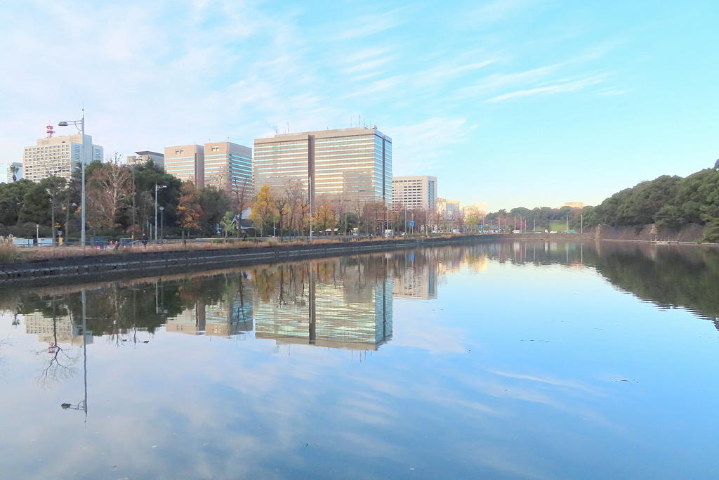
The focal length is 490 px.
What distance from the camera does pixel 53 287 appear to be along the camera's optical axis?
19.1m

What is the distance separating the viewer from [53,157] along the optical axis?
77.6 metres

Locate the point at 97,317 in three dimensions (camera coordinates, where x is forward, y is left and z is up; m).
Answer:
(12.77, 6.84, -2.02)

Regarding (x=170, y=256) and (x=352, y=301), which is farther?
(x=170, y=256)

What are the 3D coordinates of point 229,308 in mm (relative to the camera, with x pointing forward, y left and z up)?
(14531, 3857, -2048)

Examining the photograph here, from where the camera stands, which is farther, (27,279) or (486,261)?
(486,261)

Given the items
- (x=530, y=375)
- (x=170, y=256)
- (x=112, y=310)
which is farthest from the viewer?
(x=170, y=256)

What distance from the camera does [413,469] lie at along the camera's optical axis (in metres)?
4.78

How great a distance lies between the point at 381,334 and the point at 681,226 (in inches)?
2996

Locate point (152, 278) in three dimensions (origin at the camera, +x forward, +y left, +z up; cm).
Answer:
(2284, 971, -181)

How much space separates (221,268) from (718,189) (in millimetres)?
54930

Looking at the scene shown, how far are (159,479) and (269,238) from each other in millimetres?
46465

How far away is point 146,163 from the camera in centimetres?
5591

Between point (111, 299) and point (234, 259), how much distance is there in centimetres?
1906

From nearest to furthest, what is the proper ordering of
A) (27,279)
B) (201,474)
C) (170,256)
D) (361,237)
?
(201,474) < (27,279) < (170,256) < (361,237)

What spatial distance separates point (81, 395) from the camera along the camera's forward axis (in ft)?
22.7

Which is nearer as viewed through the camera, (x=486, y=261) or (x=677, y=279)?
(x=677, y=279)

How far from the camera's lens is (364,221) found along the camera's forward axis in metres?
75.9

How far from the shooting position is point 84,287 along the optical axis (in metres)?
19.0

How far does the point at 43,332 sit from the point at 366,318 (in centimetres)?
753

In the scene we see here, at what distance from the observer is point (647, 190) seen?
78.6 m

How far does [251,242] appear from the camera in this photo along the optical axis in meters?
42.9

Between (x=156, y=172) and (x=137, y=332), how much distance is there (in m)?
48.1
